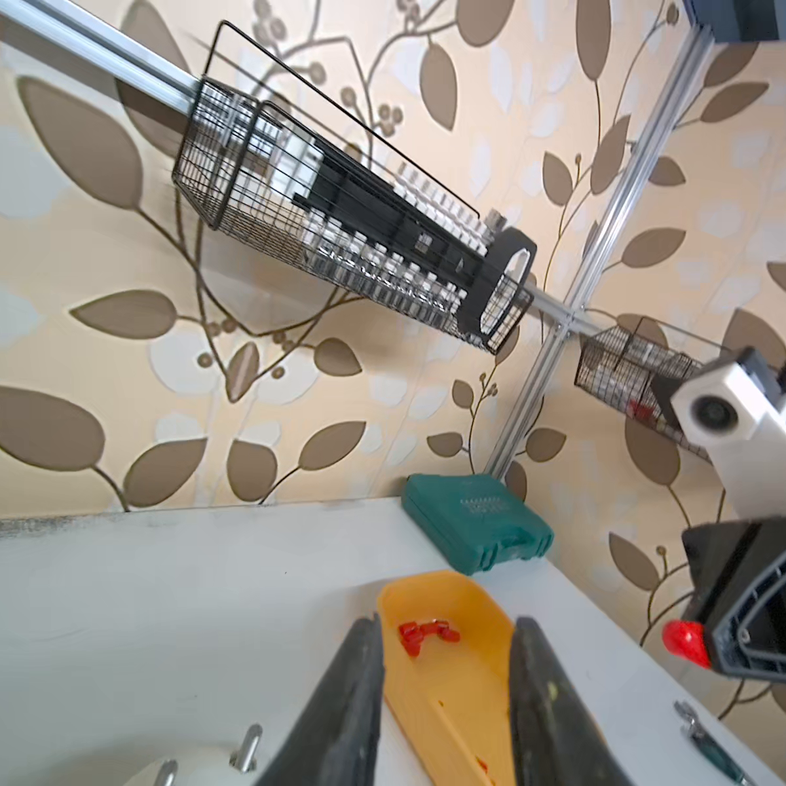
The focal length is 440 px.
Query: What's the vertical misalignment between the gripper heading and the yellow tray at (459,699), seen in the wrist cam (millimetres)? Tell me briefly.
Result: Just 391mm down.
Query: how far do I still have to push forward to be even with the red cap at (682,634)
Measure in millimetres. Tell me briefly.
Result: About 54mm.
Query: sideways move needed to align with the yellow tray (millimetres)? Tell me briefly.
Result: Close to 13mm right.
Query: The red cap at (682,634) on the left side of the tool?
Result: No
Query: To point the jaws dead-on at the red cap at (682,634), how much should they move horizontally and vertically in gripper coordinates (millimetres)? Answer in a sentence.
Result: It's 95mm right and 73mm down.
